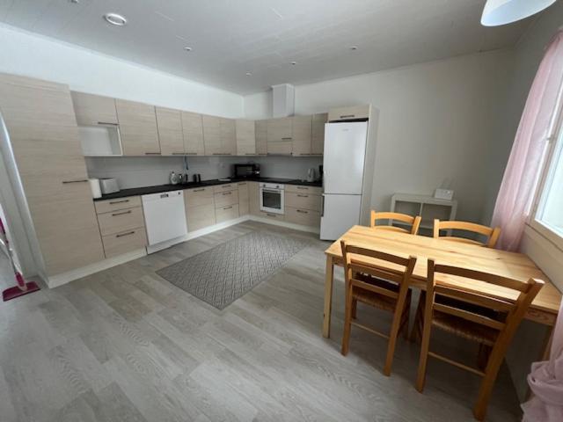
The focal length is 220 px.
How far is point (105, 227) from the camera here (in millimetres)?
2703

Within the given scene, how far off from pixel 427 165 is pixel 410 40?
1.69 m

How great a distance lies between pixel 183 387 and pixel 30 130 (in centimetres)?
272

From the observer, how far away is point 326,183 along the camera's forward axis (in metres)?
3.50

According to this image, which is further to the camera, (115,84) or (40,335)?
(115,84)

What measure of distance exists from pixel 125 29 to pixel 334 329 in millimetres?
3601

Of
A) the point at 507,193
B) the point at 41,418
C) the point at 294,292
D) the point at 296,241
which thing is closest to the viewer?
the point at 41,418

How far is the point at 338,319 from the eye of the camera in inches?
76.7

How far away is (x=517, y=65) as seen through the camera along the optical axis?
7.99 ft

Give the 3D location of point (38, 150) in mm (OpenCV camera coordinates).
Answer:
(-2426, -601, 2148)

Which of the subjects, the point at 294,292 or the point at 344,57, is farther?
the point at 344,57

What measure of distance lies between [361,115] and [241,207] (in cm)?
286

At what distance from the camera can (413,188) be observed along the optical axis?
3.46 meters

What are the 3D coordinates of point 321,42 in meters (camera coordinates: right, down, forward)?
(0.47, -1.98, 2.53)

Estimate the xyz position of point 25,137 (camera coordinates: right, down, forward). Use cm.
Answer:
(-246, -71, 207)

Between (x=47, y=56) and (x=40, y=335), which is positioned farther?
(x=47, y=56)

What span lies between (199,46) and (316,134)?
2.14 metres

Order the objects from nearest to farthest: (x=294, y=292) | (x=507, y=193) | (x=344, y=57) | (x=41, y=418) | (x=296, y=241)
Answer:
(x=41, y=418)
(x=507, y=193)
(x=294, y=292)
(x=344, y=57)
(x=296, y=241)

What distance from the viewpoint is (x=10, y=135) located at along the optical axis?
2.00 meters

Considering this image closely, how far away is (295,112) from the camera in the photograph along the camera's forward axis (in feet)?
14.3

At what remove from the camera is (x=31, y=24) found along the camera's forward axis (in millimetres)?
2158

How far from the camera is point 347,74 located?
356cm

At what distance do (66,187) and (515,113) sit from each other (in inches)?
192
